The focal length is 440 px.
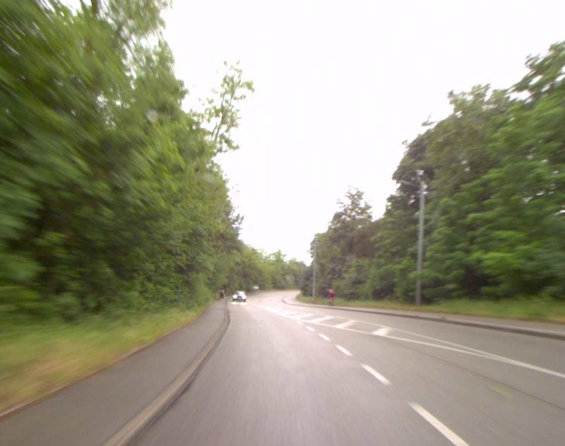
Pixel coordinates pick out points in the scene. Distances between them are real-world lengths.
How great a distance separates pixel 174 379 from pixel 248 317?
1639cm

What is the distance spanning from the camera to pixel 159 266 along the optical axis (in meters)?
18.1

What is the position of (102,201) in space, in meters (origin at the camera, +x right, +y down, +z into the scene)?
(-3.68, -0.41, 9.28)

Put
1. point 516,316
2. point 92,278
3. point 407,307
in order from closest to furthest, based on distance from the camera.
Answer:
point 92,278 → point 516,316 → point 407,307

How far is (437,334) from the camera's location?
1355 centimetres

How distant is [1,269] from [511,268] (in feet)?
66.3

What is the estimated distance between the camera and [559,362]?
27.2 feet

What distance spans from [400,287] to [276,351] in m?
23.6

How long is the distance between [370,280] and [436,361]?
33.8 metres

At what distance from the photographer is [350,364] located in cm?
884

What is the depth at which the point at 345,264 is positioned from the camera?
59.7 m

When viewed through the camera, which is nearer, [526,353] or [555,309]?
[526,353]

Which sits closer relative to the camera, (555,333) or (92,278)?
(92,278)

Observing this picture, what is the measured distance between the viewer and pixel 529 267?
18.8 meters

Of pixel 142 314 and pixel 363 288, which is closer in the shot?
pixel 142 314

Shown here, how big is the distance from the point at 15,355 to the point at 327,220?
220ft

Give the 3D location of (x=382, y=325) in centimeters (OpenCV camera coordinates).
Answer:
(414, 422, 1750)

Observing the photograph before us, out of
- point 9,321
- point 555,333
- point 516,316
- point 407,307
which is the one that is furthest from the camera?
point 407,307

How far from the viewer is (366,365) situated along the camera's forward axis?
865cm

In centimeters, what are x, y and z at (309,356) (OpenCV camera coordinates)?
(66, 319, 1012)

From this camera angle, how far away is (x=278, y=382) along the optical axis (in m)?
7.34

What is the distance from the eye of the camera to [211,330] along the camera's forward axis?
15.0m

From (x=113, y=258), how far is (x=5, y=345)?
5.37 meters
